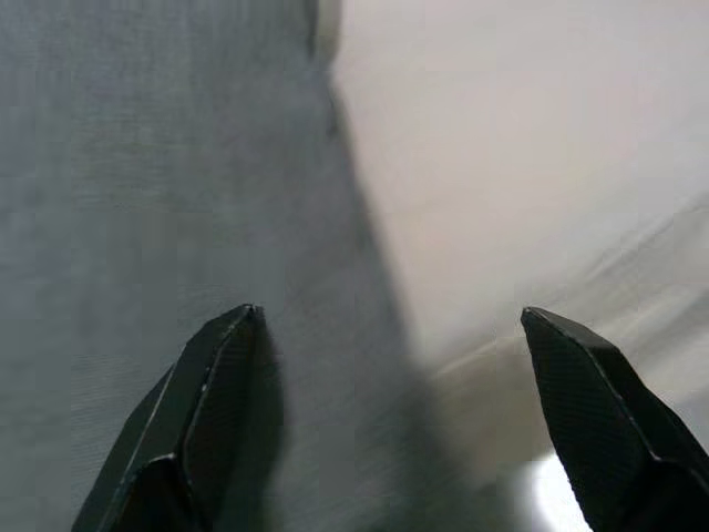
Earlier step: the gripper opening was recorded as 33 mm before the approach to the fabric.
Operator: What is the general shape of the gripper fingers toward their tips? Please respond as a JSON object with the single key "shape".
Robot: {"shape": "tapered"}
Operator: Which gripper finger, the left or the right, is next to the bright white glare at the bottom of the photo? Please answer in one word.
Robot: Right
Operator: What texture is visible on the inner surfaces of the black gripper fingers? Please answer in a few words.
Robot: Fine ridges
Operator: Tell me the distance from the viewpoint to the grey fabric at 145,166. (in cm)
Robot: 12.4
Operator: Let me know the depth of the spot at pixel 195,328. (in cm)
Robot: 10.3
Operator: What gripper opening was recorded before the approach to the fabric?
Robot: The recorded gripper opening was 33 mm.
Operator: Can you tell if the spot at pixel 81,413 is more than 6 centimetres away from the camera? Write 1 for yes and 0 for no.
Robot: 1
